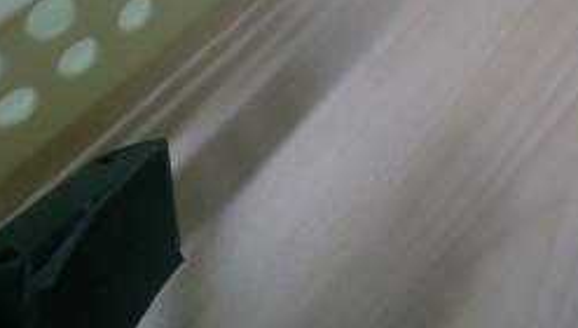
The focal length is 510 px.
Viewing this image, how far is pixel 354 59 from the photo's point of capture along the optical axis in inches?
5.42

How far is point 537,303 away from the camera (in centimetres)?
11.9

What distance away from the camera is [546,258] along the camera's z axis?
0.123 m

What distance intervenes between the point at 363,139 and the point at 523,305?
0.056 m

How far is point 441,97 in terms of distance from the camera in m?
0.135

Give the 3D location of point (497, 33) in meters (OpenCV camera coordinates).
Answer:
(0.062, -0.039, 0.142)

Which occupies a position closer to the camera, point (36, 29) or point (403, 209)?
point (36, 29)

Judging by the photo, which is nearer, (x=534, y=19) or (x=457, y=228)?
(x=457, y=228)

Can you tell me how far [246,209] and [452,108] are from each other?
61mm

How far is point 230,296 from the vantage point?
0.387 feet

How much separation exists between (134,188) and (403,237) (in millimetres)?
68

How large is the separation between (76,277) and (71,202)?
0.011 m

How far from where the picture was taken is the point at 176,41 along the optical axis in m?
0.137

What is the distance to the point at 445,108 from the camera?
0.440 feet

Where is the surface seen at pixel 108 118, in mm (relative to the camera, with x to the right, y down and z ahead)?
(-43, -11, 129)

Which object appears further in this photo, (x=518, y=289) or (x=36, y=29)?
(x=518, y=289)

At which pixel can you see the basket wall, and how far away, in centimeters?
(40, 29), 9.5 centimeters

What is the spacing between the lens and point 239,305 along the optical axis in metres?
0.118
